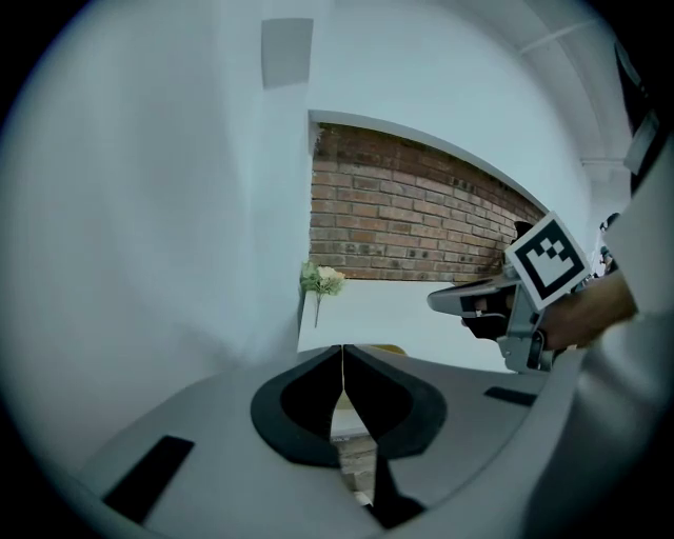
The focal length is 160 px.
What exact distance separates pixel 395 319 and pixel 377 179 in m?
0.58

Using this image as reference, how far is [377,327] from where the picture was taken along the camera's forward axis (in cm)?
43.2

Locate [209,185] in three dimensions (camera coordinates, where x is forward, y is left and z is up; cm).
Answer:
(24.2, 25.8, 16.5)

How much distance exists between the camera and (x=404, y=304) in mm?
569

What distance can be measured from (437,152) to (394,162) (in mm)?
263

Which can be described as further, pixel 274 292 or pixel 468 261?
pixel 468 261

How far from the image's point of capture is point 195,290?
0.23m

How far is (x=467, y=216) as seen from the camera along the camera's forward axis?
2.412 feet

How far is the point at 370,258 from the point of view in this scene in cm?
74.4

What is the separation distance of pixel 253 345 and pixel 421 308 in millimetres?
623

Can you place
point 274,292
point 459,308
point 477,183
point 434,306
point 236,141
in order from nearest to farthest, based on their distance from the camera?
point 459,308, point 434,306, point 236,141, point 274,292, point 477,183

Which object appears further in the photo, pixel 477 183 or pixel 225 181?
pixel 477 183

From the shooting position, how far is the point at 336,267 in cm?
73.7

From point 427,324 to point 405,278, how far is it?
0.38 metres

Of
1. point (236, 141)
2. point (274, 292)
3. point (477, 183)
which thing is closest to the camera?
point (236, 141)

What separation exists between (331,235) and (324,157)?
13.30 inches

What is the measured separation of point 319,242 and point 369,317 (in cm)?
38.8

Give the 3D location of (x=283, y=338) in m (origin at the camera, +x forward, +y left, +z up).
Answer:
(0.584, 0.220, -0.276)

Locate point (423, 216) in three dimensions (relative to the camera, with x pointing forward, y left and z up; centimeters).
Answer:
(71.1, -41.7, 26.1)

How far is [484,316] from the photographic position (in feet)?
0.45

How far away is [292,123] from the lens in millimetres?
372

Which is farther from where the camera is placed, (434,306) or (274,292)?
(274,292)

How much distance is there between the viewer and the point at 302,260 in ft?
2.04
